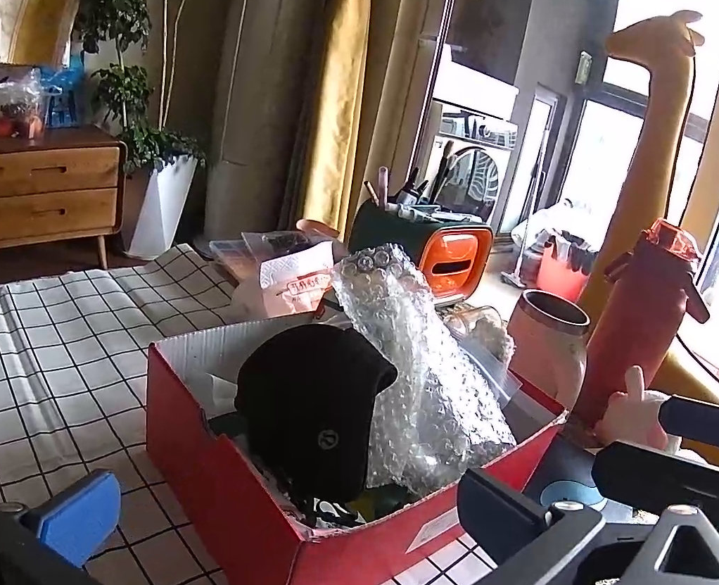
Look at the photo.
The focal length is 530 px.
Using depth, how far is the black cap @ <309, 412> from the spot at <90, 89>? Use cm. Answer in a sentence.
From the black cap @ <309, 412> to the spot at <90, 89> it is 189cm.
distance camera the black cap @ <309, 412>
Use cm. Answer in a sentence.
Along the camera's viewing axis, the black cap @ <309, 412> is 34cm out.
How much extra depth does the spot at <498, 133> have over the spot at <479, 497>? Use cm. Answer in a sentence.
The front-to-back separation from the spot at <479, 497> back to the spot at <498, 133> is 226cm.
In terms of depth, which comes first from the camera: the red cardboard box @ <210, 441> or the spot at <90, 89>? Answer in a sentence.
Comparing how far the red cardboard box @ <210, 441> and the spot at <90, 89> are from the camera, the nearer is the red cardboard box @ <210, 441>.
